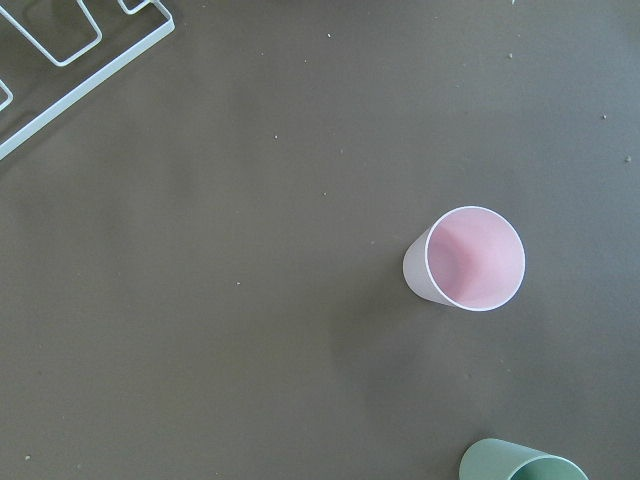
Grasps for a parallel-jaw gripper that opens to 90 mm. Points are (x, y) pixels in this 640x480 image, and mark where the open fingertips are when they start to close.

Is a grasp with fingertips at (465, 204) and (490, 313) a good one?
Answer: Yes

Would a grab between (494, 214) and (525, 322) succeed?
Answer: No

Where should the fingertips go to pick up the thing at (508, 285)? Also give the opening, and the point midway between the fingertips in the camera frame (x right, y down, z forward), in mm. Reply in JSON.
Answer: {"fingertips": [[445, 205], [472, 318]], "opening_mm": 90, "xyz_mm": [108, 15, 362]}

